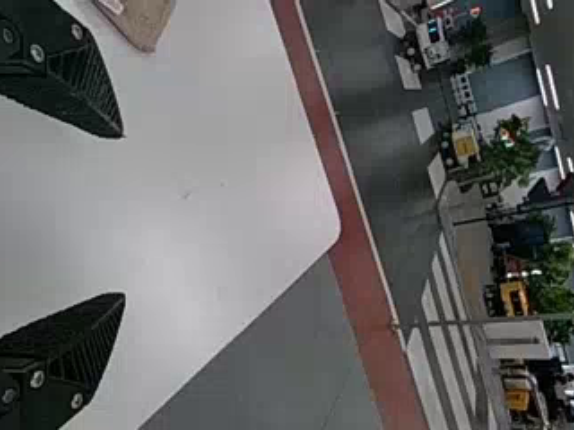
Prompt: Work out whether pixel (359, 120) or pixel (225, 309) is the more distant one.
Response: pixel (359, 120)

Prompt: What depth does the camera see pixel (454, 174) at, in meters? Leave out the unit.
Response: 8.28

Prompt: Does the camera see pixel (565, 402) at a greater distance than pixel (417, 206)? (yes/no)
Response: yes

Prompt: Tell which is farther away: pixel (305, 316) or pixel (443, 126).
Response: pixel (443, 126)

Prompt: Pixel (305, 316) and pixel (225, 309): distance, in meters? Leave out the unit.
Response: 1.80

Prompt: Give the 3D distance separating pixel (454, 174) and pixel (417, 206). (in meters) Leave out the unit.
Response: 3.71

